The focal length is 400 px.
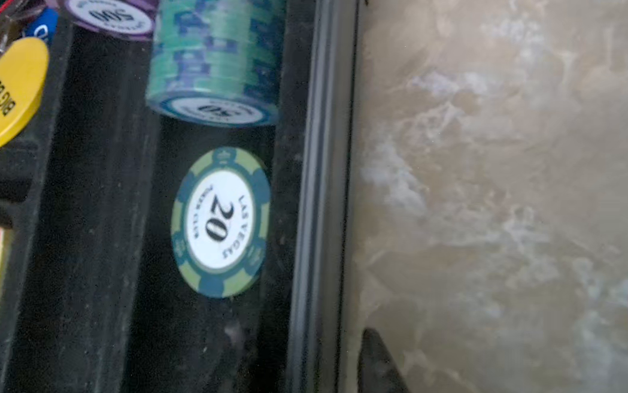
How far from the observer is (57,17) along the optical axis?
0.14 meters

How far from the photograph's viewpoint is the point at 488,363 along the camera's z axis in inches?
4.86

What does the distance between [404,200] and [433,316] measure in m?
0.03

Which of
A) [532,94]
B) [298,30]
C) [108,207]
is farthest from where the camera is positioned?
[108,207]

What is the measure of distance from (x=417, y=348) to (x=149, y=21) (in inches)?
5.06

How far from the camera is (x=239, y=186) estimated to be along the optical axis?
120 mm

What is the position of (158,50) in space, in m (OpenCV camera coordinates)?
(-0.044, -0.039, 0.109)

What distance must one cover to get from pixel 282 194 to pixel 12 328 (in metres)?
0.10

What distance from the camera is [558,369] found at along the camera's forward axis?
0.387 ft

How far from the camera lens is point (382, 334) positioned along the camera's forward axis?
0.429 feet

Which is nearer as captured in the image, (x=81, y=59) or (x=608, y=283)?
(x=608, y=283)

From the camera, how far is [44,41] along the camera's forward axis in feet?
0.49

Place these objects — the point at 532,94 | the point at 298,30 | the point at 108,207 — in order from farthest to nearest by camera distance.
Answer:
1. the point at 108,207
2. the point at 532,94
3. the point at 298,30

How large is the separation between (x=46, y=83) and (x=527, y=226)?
16.6 centimetres

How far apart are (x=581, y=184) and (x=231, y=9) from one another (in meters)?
0.11

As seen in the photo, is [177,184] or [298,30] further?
[177,184]

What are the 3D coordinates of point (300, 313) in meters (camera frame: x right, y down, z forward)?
(-0.003, 0.021, 0.087)

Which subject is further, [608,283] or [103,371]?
[103,371]

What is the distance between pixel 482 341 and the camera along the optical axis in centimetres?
12.4

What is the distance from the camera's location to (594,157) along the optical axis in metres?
0.12

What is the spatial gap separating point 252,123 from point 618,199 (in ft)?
0.35

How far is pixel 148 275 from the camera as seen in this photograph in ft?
0.42

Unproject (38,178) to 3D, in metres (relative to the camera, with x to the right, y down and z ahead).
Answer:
(-0.093, -0.006, 0.135)
